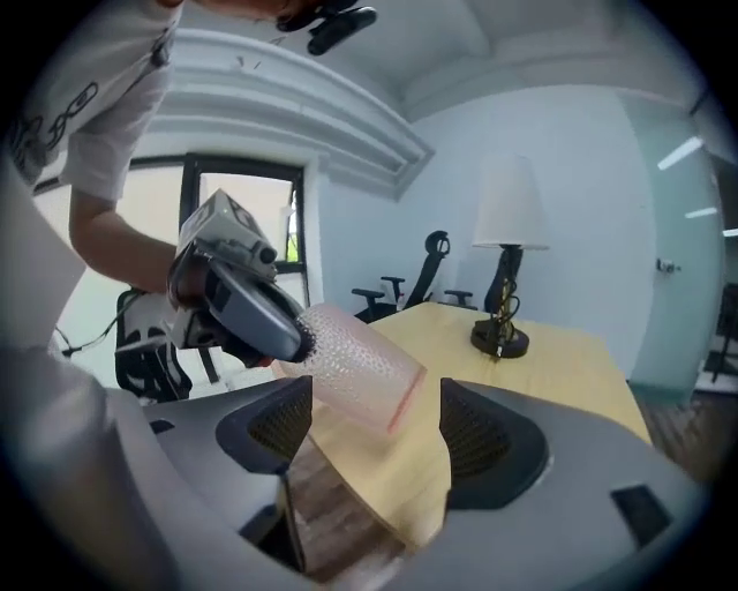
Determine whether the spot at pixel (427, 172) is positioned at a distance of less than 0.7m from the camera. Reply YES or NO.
NO

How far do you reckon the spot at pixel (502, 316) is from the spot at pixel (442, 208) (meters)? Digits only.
1.53

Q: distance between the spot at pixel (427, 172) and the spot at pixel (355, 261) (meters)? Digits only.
1.18

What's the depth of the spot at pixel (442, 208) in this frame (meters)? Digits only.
1.48

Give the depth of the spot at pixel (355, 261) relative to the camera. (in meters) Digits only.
1.55

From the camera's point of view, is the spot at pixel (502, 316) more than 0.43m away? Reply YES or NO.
NO

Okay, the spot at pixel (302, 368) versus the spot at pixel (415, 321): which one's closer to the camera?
spot at pixel (302, 368)

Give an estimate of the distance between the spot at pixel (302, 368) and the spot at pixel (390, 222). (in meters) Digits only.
1.91

